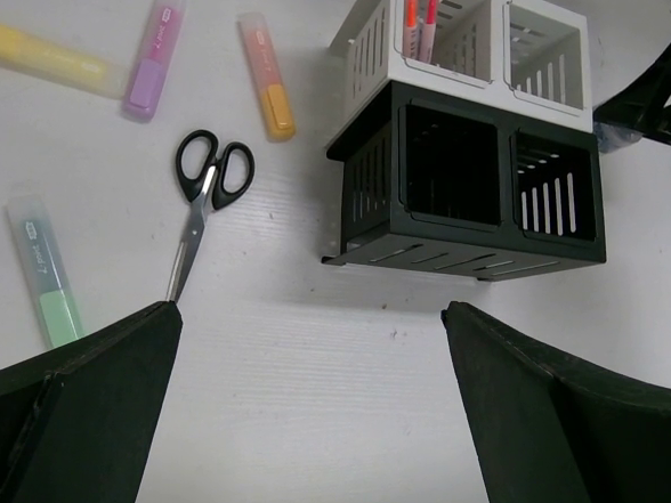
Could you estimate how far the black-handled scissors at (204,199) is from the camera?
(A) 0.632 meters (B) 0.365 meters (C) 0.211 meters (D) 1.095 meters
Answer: B
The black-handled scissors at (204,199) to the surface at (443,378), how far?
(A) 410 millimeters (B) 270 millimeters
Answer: B
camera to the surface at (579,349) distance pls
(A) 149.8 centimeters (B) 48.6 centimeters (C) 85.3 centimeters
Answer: B
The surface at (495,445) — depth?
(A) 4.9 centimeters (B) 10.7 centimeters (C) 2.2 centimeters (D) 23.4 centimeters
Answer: B
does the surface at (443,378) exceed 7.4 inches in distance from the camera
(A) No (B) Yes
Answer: B
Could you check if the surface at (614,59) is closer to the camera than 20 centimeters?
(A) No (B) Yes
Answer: A
